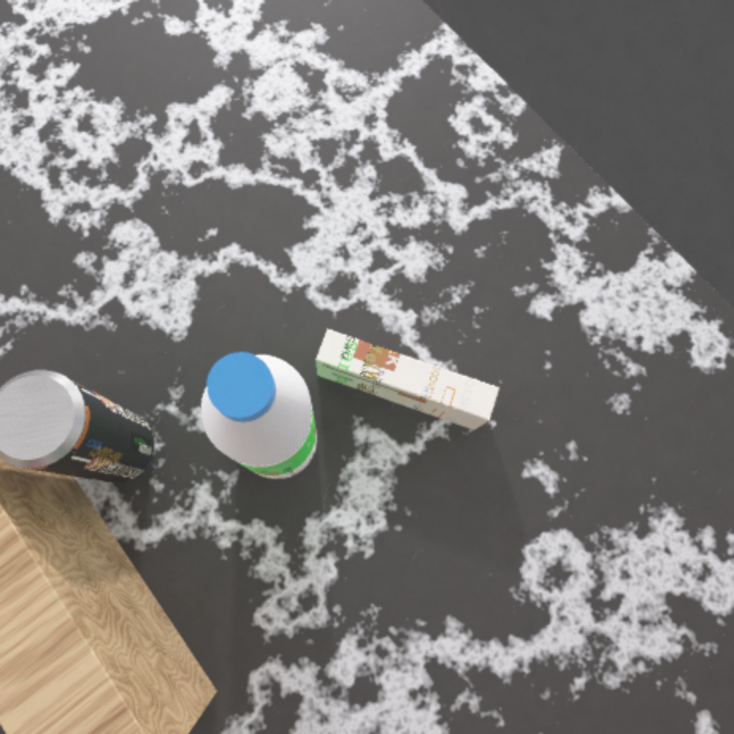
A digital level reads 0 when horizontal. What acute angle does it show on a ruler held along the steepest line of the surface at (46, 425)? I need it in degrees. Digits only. 0
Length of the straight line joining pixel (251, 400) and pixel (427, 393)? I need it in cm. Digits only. 17.4
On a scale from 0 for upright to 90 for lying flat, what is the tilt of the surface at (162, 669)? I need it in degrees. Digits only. 0
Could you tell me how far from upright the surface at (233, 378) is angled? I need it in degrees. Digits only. 90
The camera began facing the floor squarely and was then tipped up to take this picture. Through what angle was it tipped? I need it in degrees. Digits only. 15
